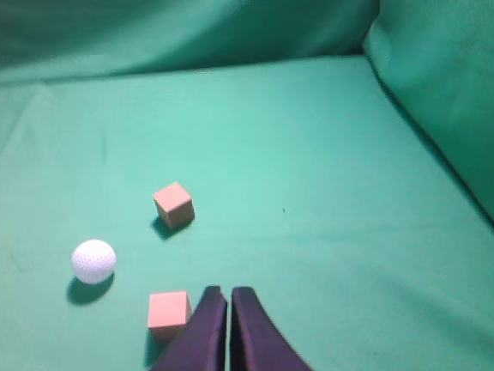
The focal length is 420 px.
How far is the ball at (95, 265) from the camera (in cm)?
39.0
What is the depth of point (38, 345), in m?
0.363
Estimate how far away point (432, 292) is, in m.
0.359
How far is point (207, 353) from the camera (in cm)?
8.1
